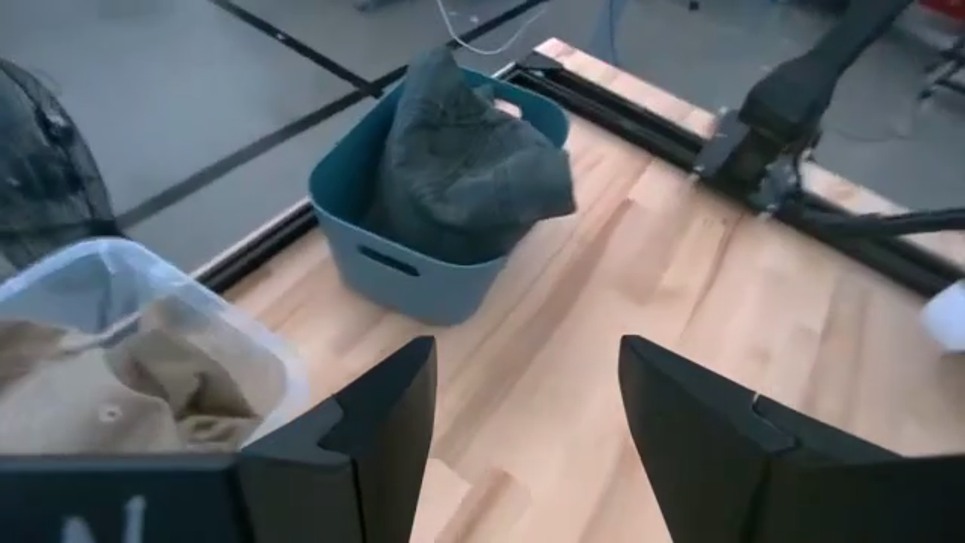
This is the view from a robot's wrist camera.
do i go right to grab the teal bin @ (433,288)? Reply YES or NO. NO.
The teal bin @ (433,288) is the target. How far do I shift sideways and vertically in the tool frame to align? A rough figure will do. Go 6 centimetres to the left and 10 centimetres down.
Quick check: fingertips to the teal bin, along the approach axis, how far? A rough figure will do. That'd be 30 centimetres.
